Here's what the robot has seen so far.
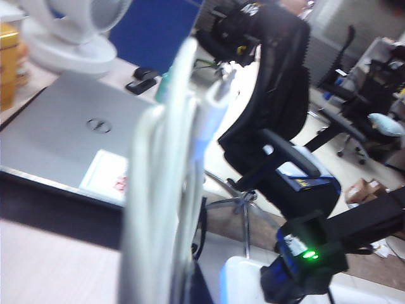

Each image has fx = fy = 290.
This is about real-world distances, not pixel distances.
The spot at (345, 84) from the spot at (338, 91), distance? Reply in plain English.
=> 0.30 metres or so.
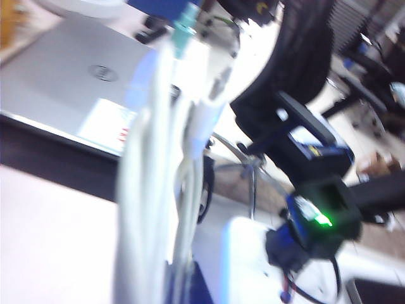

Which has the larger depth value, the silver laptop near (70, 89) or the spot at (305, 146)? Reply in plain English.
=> The spot at (305, 146), it's more distant.
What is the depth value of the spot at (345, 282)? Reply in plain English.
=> The camera is 0.45 metres from the spot at (345, 282).
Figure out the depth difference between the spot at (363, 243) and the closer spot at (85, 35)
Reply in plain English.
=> Close to 1.32 metres.
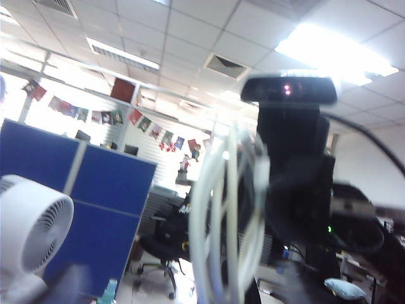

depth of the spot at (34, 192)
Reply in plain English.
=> Its depth is about 0.65 metres.
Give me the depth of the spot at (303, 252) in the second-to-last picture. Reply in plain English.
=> Roughly 0.35 metres from the viewpoint.
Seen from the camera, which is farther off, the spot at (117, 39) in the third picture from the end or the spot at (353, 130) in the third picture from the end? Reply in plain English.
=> The spot at (117, 39) in the third picture from the end, I'd say.
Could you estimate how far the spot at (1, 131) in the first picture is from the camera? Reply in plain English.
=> Around 0.42 metres.
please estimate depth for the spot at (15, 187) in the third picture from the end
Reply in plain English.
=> It's about 0.38 metres away.
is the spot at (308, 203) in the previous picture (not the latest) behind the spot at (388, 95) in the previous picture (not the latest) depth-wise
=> No
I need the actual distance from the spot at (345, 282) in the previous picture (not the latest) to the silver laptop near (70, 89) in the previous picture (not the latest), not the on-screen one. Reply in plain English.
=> Looks like 0.51 metres.
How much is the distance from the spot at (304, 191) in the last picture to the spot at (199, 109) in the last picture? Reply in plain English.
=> Looks like 4.82 metres.
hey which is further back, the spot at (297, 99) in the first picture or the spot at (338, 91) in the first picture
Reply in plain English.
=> The spot at (338, 91) in the first picture, it's more distant.
